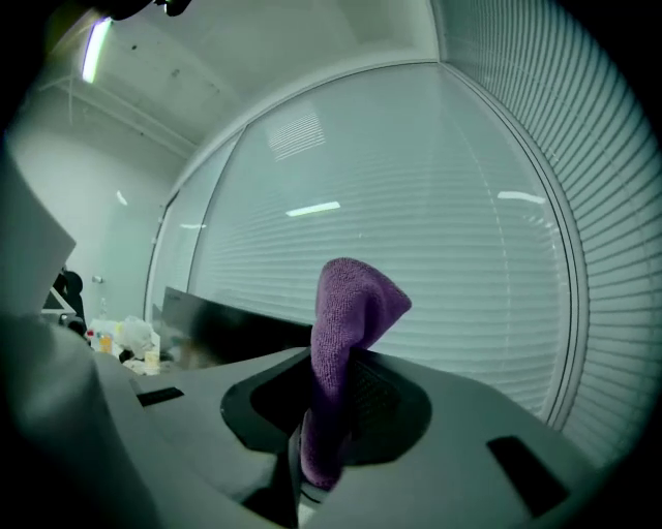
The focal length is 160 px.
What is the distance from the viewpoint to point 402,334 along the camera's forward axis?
0.234 metres

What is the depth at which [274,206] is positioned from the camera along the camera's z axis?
42.6cm

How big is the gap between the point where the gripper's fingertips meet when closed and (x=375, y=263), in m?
0.201

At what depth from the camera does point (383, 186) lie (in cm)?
29.9

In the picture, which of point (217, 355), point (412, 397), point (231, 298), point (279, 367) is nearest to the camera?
point (412, 397)

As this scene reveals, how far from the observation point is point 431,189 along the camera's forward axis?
256mm

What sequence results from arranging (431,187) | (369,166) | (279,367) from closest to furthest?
1. (279,367)
2. (431,187)
3. (369,166)

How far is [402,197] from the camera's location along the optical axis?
278 mm

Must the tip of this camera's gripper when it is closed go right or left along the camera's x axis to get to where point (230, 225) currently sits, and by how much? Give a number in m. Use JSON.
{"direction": "left", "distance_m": 0.372}

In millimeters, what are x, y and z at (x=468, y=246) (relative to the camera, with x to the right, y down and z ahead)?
(234, -38, 215)

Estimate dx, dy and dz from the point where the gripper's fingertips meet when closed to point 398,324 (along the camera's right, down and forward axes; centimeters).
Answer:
(12.0, 4.1, 13.4)

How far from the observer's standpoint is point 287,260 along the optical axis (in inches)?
14.25

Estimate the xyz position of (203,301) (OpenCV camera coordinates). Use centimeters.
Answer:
(-20.5, 5.2, 20.7)

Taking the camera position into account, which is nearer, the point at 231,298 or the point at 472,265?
the point at 472,265

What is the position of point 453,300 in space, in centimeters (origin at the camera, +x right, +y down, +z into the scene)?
(19.8, 5.1, 21.2)

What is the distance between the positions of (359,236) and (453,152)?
297 mm

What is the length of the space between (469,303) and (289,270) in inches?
14.08

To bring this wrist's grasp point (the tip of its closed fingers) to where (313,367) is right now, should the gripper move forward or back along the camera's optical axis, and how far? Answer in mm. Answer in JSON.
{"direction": "back", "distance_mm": 21}

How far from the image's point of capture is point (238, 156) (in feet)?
2.192

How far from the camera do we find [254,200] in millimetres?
482

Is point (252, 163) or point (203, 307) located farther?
point (252, 163)

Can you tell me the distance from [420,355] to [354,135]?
549 mm

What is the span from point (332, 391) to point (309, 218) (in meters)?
0.344

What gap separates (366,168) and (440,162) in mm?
165

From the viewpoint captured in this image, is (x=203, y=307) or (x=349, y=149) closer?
(x=203, y=307)

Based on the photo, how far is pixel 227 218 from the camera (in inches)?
21.45

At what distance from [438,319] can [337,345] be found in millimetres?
216
